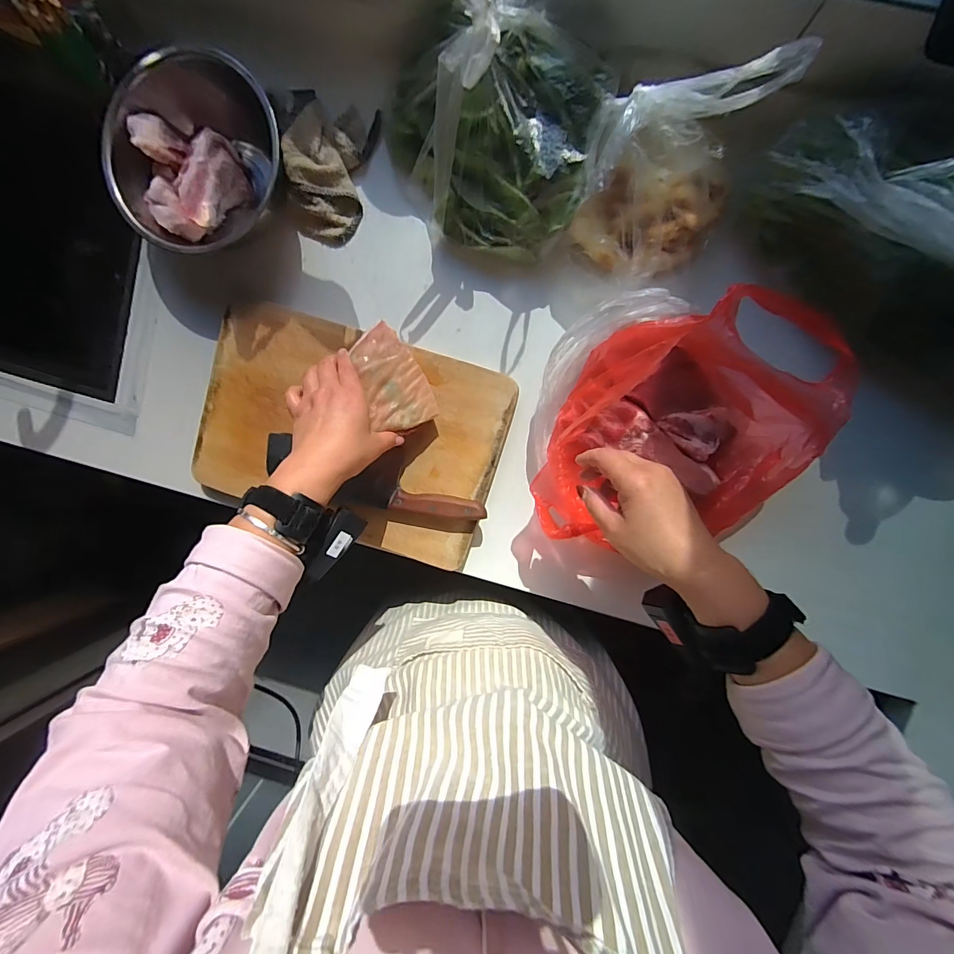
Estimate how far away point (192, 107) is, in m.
0.437
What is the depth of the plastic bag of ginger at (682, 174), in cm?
41.1
